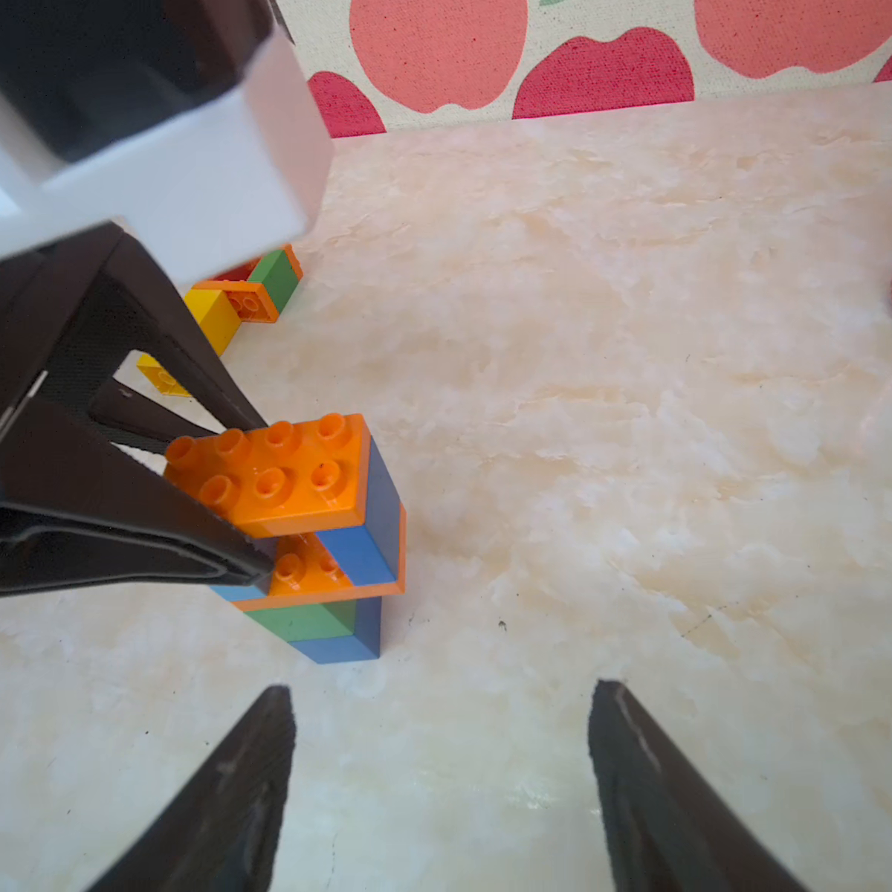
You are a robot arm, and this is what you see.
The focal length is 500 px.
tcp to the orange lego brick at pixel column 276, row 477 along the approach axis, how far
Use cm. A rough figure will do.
6 cm
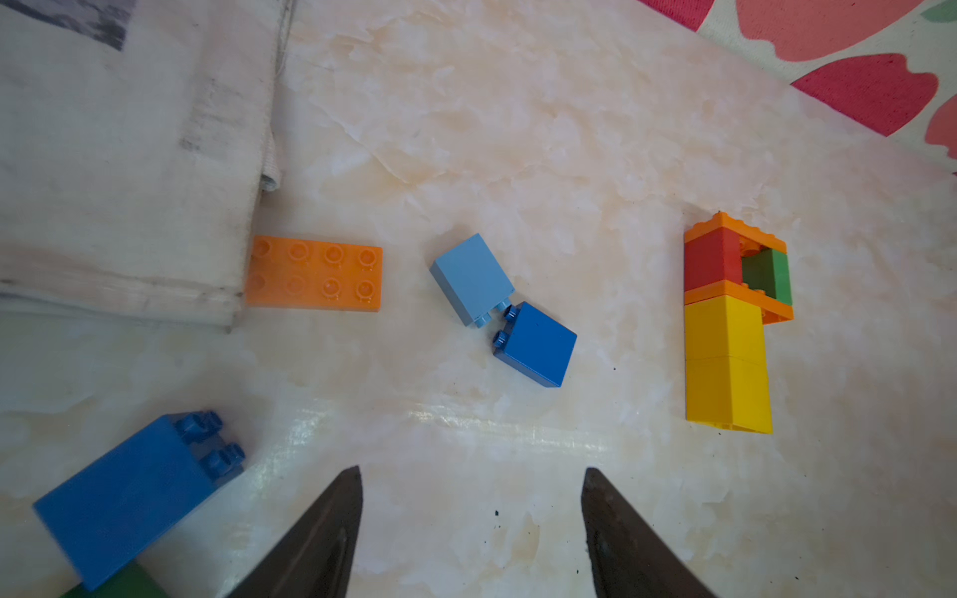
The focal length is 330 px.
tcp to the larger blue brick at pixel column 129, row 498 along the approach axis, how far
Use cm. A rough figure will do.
1 cm
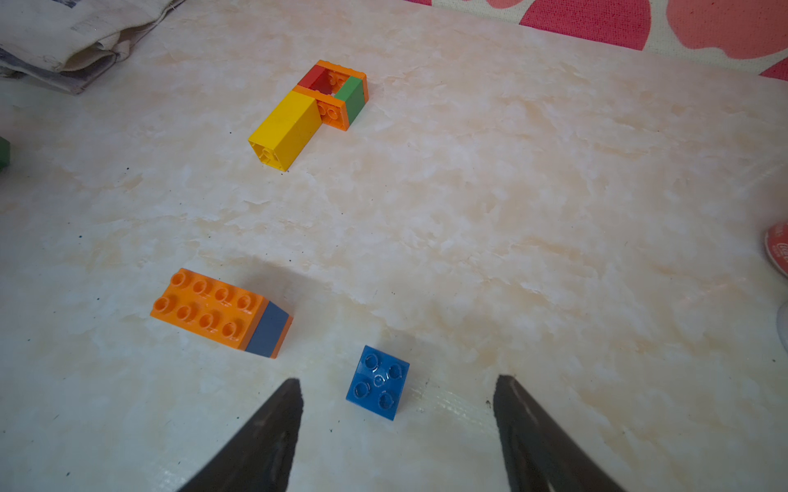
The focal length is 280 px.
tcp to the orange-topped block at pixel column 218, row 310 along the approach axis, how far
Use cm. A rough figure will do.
7 cm
